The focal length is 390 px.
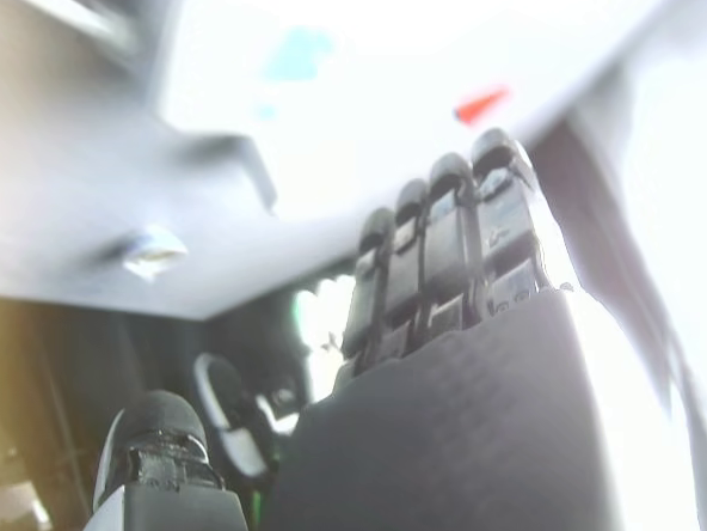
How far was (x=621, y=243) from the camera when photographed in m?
0.567

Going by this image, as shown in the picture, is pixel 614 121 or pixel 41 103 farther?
pixel 614 121

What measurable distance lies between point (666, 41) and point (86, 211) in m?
0.591

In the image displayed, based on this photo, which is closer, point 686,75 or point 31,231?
point 31,231

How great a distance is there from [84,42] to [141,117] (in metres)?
0.051

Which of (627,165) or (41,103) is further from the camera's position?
(627,165)

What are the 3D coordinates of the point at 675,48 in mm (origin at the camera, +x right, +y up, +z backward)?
(363, 246, -428)

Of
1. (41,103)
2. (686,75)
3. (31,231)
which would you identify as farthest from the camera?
(686,75)

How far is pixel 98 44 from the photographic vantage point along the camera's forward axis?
159mm

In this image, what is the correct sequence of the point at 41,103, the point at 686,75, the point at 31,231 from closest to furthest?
1. the point at 41,103
2. the point at 31,231
3. the point at 686,75

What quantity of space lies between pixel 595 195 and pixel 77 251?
63.6 cm

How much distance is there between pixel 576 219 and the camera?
611 mm

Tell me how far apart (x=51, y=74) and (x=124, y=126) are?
43mm

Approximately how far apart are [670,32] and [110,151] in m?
0.561

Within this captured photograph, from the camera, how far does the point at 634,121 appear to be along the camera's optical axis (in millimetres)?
496

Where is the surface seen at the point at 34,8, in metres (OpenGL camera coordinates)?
(-0.103, 0.083, -0.137)

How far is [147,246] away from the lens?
308 mm

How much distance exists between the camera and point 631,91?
1.584 feet

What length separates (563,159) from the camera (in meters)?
0.600

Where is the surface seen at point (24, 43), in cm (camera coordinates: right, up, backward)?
(-11.4, 7.6, -14.6)

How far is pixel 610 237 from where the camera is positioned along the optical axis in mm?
578

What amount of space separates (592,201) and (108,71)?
2.036 feet

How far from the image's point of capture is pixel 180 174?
266 millimetres
